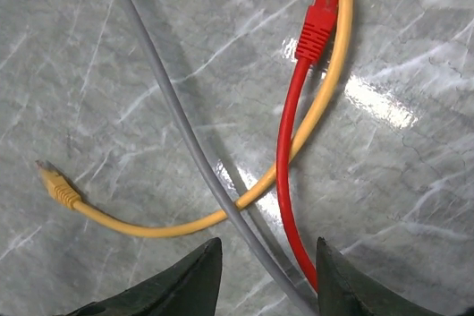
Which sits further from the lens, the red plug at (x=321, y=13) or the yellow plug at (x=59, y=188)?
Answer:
yellow plug
